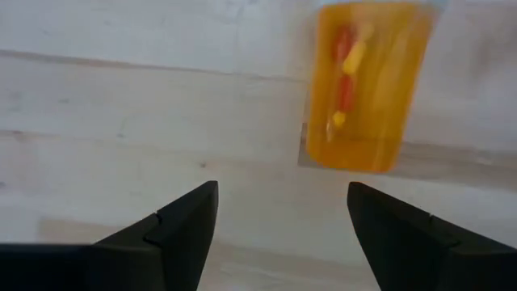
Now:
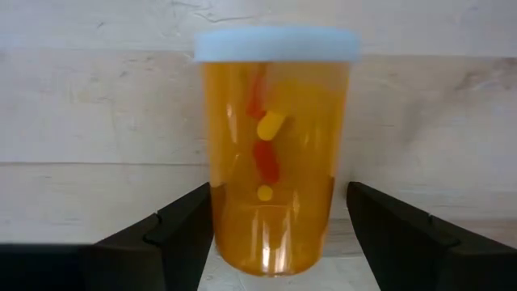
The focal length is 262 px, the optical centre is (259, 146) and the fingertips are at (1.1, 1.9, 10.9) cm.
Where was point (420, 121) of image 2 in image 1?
[488, 59]
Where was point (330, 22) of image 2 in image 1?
out of view
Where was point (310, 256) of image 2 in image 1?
[385, 162]
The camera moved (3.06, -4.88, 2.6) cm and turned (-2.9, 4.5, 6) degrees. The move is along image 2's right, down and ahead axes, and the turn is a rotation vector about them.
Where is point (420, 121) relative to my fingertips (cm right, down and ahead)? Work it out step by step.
Same point in image 1: (488, 59)
Lens distortion: small
Corrected for the turn = (488, 59) rotated by (2.9, -4.5, -6) degrees = (448, 28)
Disparity in y = 28 - 121 = -93 px
Pixels from centre = 28 - 146 = -118 px
Depth = (focal length * move down - pixels from centre * move ahead) / disparity = (262 * (-4.88) - (-118) * 2.6) / (-93) = (-1278.56 - (-306.8)) / (-93) = -971.76 / (-93) = 10.4 cm
Right of the camera = (x - centre x) * depth / focal length = (420 - 259) * 10.4 / 262 = 6.4 cm
Down from the camera = (y - centre y) * depth / focal length = (121 - 146) * 10.4 / 262 = -1.0 cm
From the fingertips = (right, down, depth) - fingertips = (6.4, -1.0, 10.4) - (1.1, 1.9, 10.9) = (5.3, -2.9, -0.5) cm
Is that point where the fingertips would close? no
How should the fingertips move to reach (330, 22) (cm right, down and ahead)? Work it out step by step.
Same point in image 1: out of view, so can't triangulate
Depth: about 9.2 cm
Right of the camera = (x - centre x) * depth / focal length = (330 - 259) * 9.2 / 262 = 2.5 cm
Down from the camera = (y - centre y) * depth / focal length = (22 - 146) * 9.2 / 262 = -4.4 cm
From the fingertips = (right, down, depth) - fingertips = (2.5, -4.4, 9.2) - (1.1, 1.9, 10.9) = (1.4, -6.3, -1.7) cm
Is that point where the fingertips would close? no
